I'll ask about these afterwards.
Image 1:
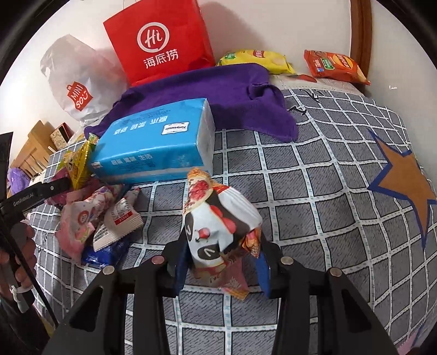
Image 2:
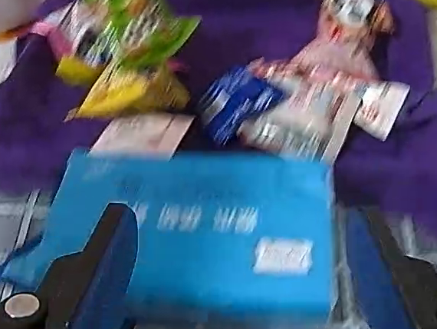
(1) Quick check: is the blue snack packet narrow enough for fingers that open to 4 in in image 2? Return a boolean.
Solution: True
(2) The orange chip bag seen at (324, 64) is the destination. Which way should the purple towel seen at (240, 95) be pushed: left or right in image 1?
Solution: Right
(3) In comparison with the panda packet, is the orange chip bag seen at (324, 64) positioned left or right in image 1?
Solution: Right
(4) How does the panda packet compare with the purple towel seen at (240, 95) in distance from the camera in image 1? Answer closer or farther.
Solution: Closer
